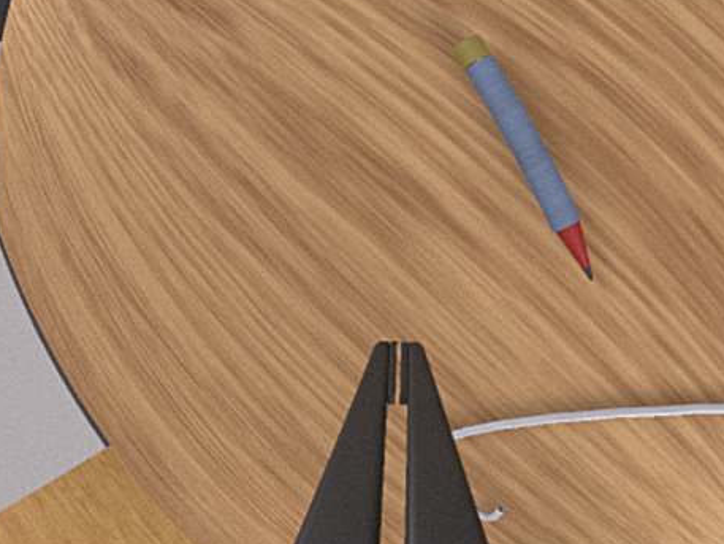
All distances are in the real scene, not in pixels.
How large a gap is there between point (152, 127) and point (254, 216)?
14.5 centimetres

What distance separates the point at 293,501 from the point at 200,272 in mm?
252

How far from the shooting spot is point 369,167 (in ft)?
0.767

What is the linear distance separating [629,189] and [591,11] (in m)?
0.091

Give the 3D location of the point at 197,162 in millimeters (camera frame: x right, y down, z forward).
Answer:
(-132, -84, 303)

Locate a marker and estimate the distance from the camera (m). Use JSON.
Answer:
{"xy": [525, 145], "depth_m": 0.174}

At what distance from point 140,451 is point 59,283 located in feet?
0.977

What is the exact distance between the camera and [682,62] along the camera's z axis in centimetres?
13.6

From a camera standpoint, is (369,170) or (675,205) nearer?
(675,205)

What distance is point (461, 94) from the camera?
19.6 centimetres

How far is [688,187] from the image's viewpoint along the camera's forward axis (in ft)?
0.505

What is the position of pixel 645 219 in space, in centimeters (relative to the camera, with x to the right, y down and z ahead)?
(14.0, -2.3, 17.0)

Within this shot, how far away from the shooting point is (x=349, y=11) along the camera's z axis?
0.687ft

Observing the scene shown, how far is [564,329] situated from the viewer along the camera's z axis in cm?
20.6

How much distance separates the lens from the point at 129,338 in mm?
452

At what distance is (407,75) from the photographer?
0.676ft
